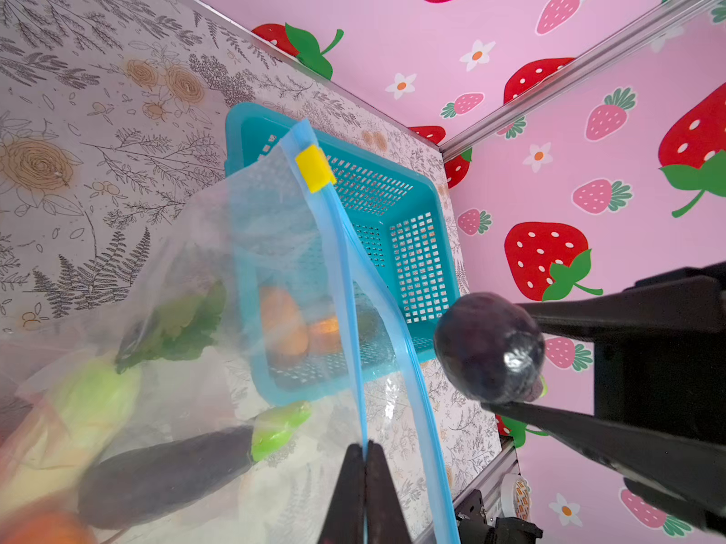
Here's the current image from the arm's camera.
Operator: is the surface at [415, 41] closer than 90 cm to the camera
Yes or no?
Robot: yes
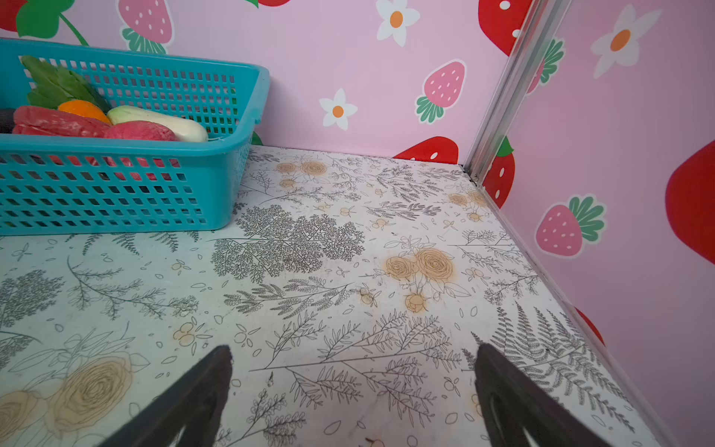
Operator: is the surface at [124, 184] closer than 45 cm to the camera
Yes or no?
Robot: yes
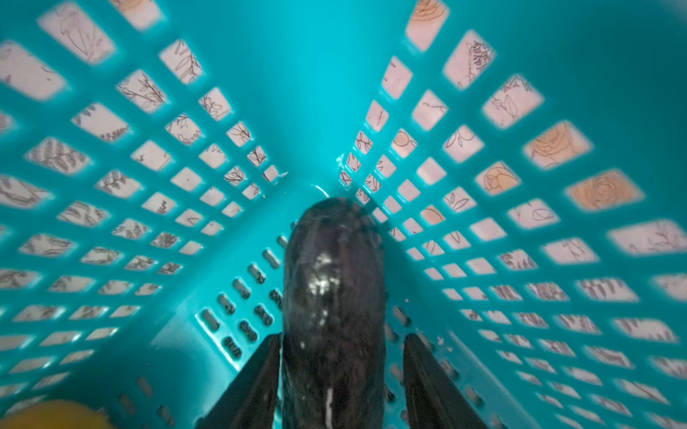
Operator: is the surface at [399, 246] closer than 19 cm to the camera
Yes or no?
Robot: yes
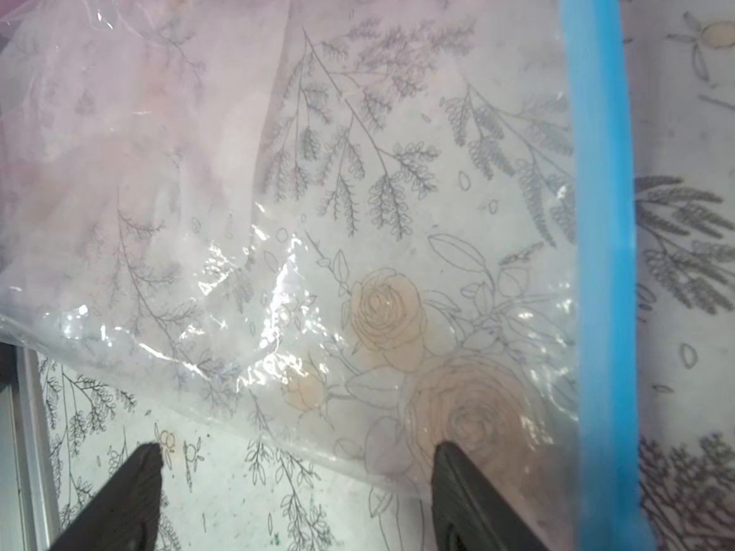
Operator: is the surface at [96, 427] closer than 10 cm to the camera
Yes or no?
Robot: no
